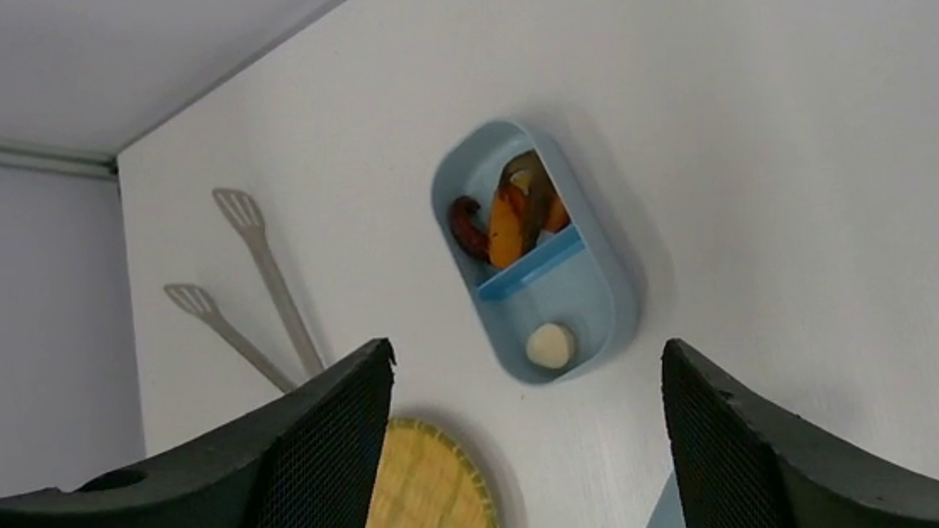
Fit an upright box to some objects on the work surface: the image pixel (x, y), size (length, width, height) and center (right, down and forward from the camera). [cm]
- blue divided container: [574, 279], [18.8, 11.6, 4.3], [4.3, -1.3, 47.5] cm

